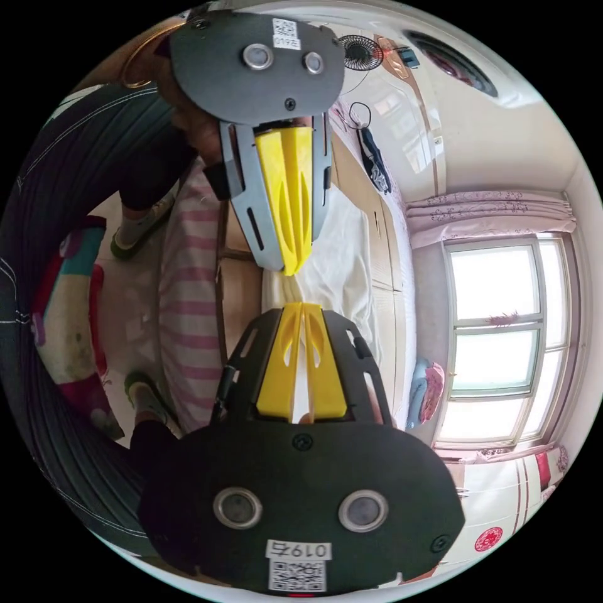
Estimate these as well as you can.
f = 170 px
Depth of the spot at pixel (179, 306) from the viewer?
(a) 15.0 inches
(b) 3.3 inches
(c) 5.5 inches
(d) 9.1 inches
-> d
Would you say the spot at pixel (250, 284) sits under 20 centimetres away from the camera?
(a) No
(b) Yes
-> a
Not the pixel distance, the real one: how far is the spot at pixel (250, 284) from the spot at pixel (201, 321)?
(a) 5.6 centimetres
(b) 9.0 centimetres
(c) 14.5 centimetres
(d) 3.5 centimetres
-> b
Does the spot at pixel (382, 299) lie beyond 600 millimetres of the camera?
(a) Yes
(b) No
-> a
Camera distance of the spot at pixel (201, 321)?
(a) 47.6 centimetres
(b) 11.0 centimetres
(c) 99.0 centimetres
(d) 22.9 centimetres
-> d
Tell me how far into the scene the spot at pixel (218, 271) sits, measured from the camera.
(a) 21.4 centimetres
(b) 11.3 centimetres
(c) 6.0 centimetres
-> a
